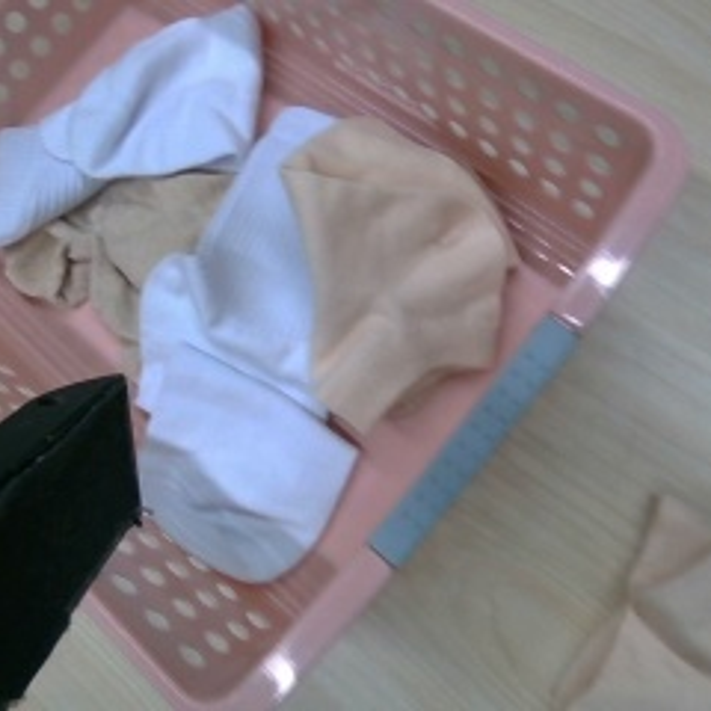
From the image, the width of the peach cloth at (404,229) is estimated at 7.7cm.
